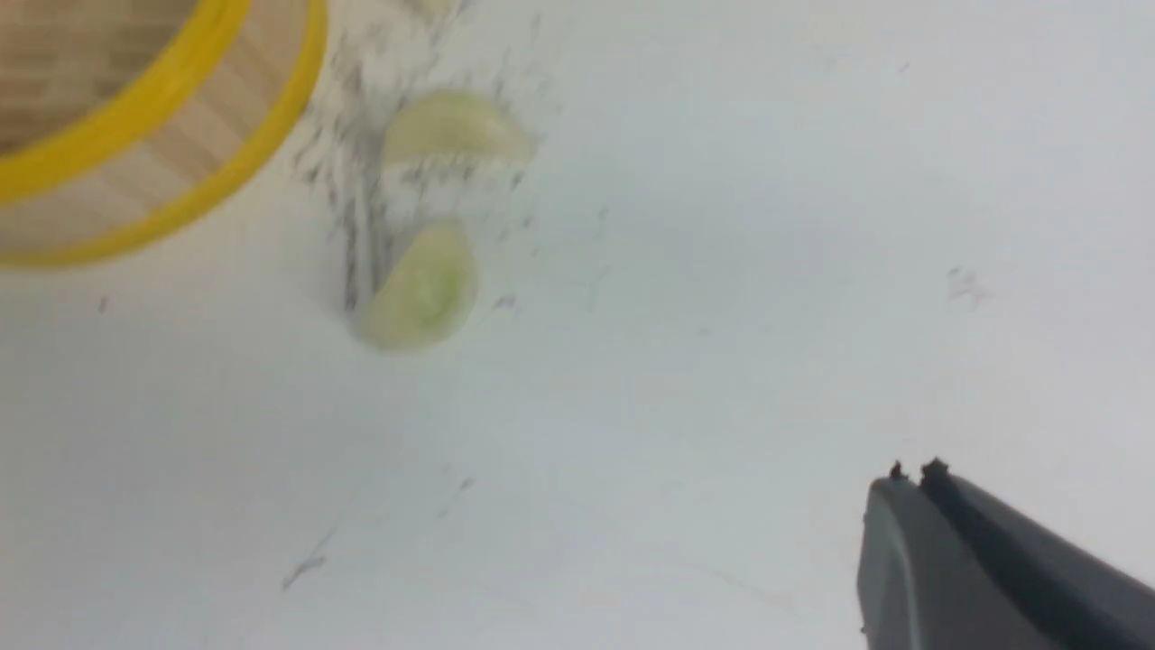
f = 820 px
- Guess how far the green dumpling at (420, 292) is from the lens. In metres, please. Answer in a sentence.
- The camera sees the green dumpling at (420, 292) at a depth of 0.326 metres.
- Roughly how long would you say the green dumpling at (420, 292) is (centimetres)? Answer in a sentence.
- End to end, the green dumpling at (420, 292) spans about 5.5 centimetres.
